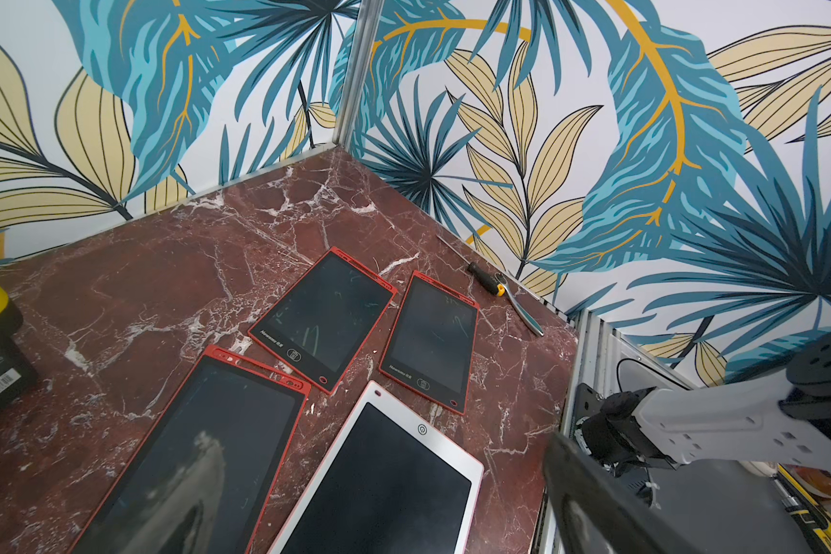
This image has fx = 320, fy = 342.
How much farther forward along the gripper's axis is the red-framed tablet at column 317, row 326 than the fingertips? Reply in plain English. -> Approximately 33.7 centimetres.
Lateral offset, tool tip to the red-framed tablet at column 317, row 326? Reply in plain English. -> That's 9.9 centimetres left.
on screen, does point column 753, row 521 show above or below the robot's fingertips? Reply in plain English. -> In the 2D image, point column 753, row 521 is below the robot's fingertips.
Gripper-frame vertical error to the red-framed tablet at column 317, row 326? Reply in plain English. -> It's 21.4 centimetres down in the gripper's frame.
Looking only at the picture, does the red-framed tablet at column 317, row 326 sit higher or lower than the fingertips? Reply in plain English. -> In the picture, the red-framed tablet at column 317, row 326 appears higher than the fingertips.
